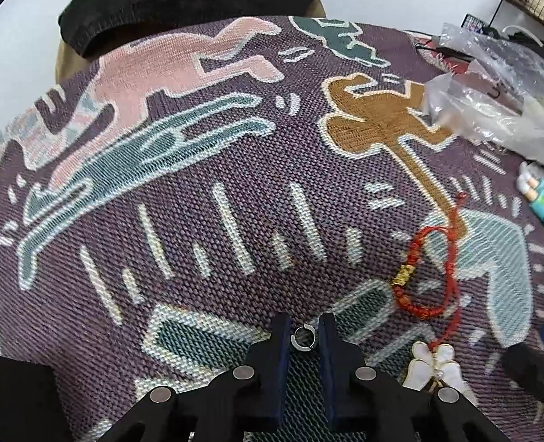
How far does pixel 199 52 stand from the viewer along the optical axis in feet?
0.773

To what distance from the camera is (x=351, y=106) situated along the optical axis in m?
0.209

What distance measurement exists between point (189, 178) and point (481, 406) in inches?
8.87

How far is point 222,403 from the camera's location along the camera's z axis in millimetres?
61

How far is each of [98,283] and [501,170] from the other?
13.11 inches

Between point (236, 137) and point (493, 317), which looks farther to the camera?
point (236, 137)

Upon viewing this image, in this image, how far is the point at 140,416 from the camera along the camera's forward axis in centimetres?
5.4

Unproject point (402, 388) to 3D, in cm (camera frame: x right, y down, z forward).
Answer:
(3.9, 5.0, 6.4)

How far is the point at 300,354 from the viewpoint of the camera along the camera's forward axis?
0.373ft

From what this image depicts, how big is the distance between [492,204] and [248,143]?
0.196 meters

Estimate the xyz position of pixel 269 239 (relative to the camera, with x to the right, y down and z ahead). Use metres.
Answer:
(-0.001, 0.010, 0.144)

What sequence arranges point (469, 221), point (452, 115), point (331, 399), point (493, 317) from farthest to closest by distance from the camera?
1. point (452, 115)
2. point (469, 221)
3. point (493, 317)
4. point (331, 399)

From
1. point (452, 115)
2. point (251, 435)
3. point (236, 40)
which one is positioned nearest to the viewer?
point (251, 435)

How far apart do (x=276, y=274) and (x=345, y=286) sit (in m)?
0.036

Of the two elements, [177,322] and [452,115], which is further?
[452,115]

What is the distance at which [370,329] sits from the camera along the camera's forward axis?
0.392 feet

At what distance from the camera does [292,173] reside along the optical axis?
168 millimetres

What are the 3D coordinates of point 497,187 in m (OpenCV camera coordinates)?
(0.194, -0.036, 0.176)

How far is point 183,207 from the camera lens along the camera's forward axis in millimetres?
154

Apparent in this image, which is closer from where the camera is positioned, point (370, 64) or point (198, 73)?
point (198, 73)

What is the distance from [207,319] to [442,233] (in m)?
0.149

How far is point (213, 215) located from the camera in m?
0.151

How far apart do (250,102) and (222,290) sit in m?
0.152
